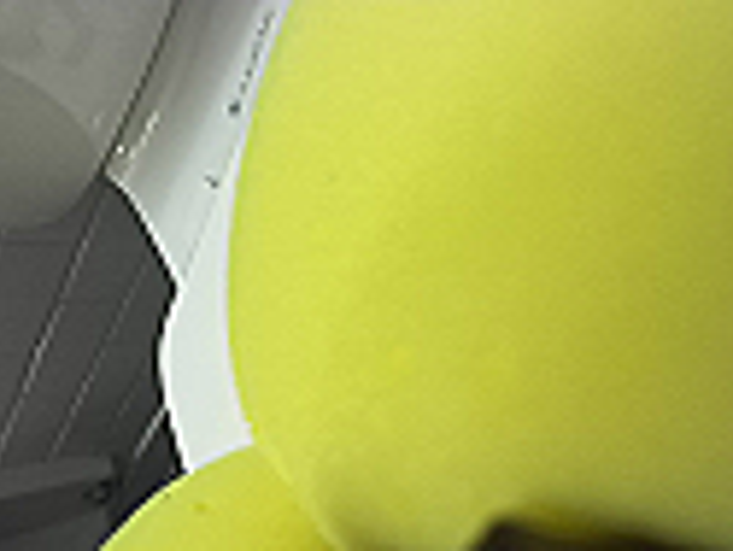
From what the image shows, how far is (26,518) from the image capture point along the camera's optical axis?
757 mm

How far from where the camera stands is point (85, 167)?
0.982ft

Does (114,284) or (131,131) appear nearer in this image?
(131,131)

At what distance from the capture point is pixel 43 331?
0.588 m

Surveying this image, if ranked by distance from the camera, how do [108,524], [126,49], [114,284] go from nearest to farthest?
[126,49] < [114,284] < [108,524]

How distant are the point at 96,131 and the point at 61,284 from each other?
348 mm

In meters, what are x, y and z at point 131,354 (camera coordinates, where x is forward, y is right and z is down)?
(0.713, -0.334, 0.113)

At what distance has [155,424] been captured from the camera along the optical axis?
869 mm

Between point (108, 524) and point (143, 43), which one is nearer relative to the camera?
point (143, 43)

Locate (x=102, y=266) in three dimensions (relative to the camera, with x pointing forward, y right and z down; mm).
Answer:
(580, -307, -10)

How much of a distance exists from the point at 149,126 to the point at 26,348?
44.6cm

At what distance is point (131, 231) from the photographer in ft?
1.890

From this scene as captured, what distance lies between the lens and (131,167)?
0.303m

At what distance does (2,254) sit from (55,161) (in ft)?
0.925

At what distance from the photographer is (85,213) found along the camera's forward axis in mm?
525

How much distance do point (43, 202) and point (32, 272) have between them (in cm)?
27.0

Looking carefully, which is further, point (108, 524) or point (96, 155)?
point (108, 524)

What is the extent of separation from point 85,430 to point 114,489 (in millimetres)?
206

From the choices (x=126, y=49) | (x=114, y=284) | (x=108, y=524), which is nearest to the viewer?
(x=126, y=49)

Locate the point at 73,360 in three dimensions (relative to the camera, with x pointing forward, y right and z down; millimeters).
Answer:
(648, -383, 111)

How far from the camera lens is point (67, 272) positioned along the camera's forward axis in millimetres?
554

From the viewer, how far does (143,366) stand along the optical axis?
0.743m

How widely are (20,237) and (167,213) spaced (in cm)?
30.8
